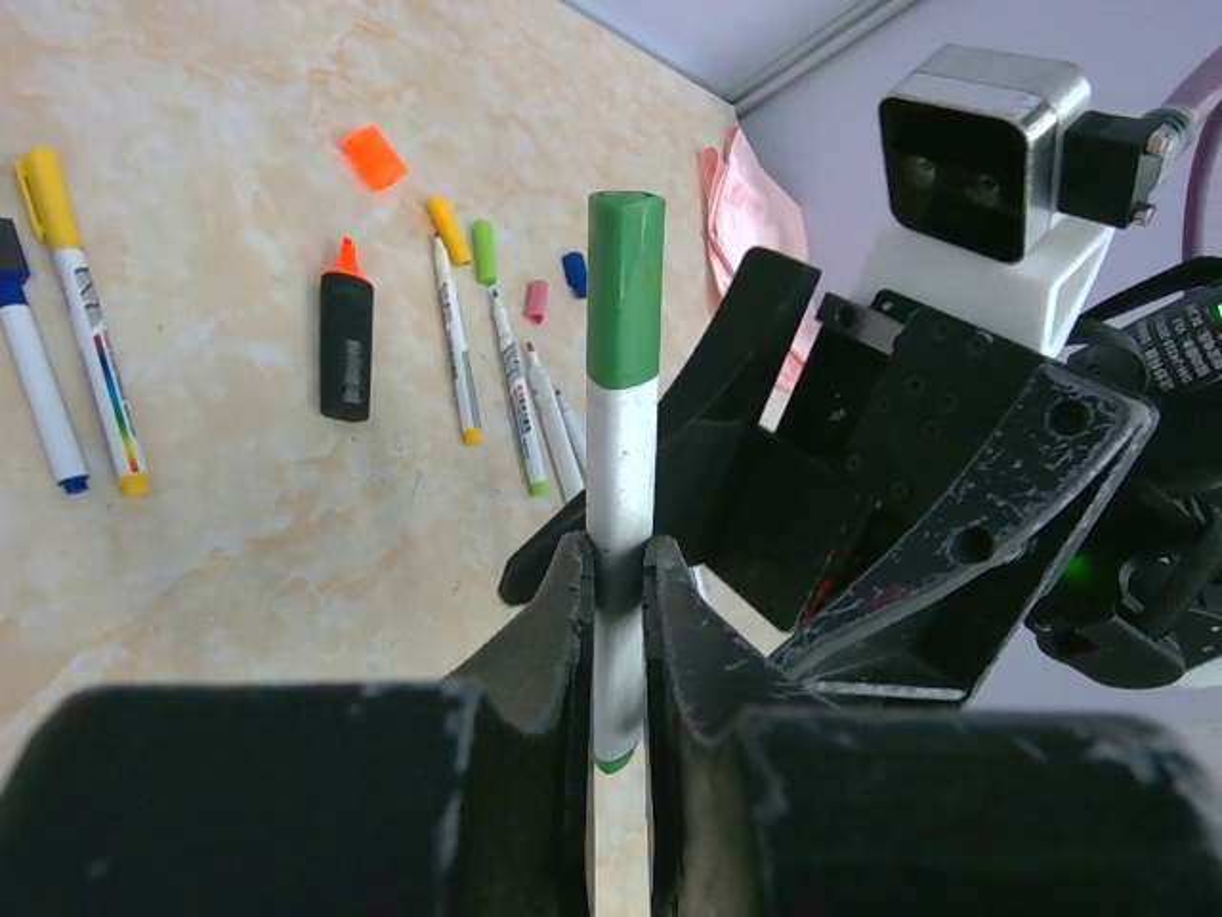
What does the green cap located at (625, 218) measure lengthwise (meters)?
0.031 meters.
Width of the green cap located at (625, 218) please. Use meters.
It's about 0.012 meters across.
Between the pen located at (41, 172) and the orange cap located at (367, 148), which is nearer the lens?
The pen is closer to the camera.
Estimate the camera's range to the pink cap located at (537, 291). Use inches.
It's roughly 19.8 inches from the lens.
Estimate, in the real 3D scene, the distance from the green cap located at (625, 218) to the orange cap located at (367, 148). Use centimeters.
Roughly 36.6 centimeters in a straight line.
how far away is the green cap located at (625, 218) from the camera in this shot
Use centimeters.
It's roughly 11.1 centimeters from the lens.
